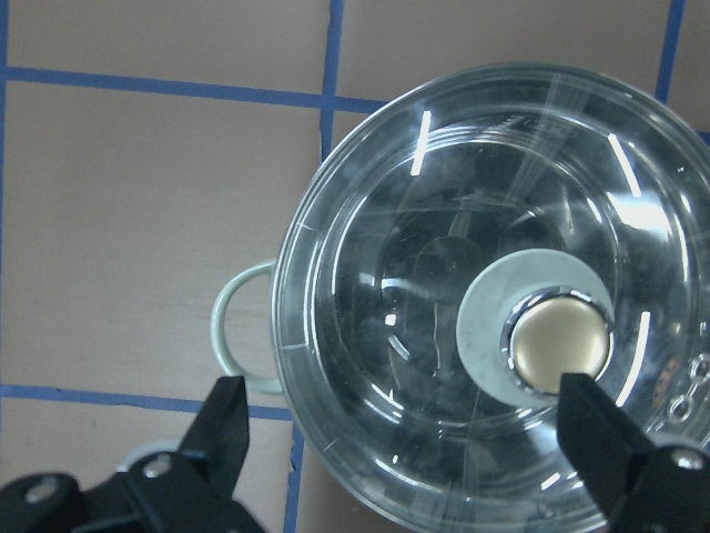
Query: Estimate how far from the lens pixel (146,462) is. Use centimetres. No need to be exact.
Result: 10
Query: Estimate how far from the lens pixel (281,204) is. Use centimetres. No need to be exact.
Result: 38
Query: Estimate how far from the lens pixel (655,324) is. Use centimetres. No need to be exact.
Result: 28
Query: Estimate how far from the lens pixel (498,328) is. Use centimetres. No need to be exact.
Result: 21
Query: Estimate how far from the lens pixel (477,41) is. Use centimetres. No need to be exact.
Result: 37
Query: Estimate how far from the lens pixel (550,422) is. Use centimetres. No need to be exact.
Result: 30
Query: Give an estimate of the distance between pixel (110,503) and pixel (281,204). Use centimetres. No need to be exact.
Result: 30
